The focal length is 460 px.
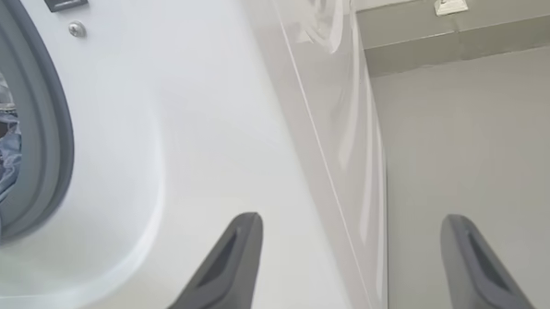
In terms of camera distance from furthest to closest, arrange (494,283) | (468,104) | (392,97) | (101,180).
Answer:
(392,97), (468,104), (101,180), (494,283)

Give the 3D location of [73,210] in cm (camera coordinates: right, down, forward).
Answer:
(-15.2, 4.4, 36.3)

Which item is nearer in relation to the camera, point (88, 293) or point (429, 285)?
point (88, 293)

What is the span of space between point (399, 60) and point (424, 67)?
2.64 inches

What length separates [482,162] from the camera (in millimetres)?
710

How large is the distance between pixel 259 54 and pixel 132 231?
0.622 feet

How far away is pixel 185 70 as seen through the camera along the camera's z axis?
0.818 ft

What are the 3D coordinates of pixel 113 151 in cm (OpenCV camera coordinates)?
(-10.7, -0.1, 31.9)

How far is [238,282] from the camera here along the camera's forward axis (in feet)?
0.29

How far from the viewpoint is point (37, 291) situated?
431 mm

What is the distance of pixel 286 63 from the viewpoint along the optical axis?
0.28 metres

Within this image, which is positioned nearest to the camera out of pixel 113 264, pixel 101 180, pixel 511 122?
pixel 101 180

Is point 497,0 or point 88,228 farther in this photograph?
point 497,0

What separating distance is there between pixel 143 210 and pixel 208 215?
56 mm

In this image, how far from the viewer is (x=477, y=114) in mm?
822

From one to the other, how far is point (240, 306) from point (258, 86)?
0.564 feet

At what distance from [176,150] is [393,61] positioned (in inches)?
32.87

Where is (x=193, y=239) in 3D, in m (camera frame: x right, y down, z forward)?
(-0.058, 0.061, 0.328)

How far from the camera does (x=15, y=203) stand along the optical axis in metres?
0.36

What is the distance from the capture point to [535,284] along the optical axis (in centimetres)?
49.9

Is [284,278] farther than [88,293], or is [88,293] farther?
[88,293]

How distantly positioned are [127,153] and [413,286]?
407 millimetres

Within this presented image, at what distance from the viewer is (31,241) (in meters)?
0.40
